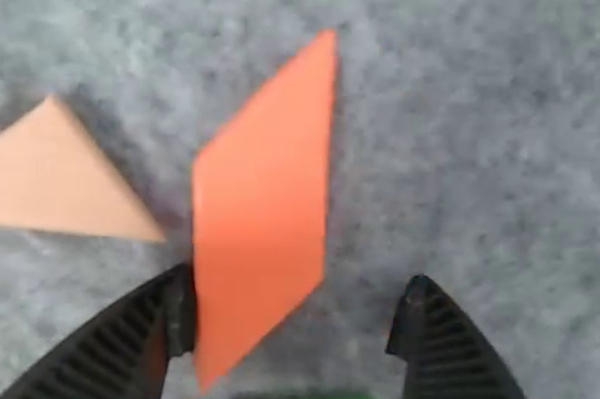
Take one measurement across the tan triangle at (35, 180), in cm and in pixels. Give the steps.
Physical size: about 2.4 cm
Edges: (31, 229), (44, 101)
Size in pixels = sqrt((44 - 31)^2 + (229 - 101)^2) = 129 px
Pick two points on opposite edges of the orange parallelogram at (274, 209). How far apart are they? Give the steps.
Physical size: about 2.6 cm
Edges: (194, 205), (326, 213)
Size in pixels = sqrt((326 - 194)^2 + (213 - 205)^2) = 132 px
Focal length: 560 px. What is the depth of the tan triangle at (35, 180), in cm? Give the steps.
Distance = focal length * physical size / size in pixels = 560 * 2.4 / 129 = 10.4 cm
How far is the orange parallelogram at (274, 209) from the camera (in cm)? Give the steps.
Distance = focal length * physical size / size in pixels = 560 * 2.6 / 132 = 11.0 cm
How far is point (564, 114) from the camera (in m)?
0.118
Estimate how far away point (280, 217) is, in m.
0.109
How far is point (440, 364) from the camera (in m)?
0.094
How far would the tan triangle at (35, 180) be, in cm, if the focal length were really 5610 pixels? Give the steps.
Distance = focal length * physical size / size in pixels = 5610 * 2.4 / 129 = 104.4 cm
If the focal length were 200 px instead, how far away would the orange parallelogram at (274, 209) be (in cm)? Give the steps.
Distance = focal length * physical size / size in pixels = 200 * 2.6 / 132 = 3.9 cm
